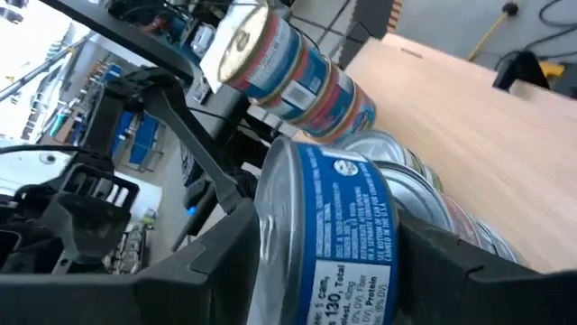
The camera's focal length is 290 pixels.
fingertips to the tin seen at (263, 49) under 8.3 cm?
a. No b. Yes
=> a
